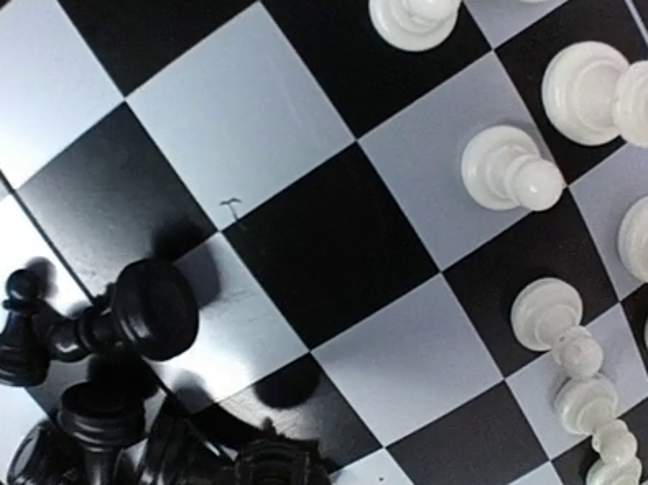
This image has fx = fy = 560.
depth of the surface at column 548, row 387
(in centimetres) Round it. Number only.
12
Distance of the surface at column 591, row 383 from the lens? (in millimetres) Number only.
117
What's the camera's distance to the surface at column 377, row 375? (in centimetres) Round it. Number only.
12
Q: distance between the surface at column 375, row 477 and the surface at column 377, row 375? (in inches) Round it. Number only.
1
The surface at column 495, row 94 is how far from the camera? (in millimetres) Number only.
101
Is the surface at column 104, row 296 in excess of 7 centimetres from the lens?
Yes.
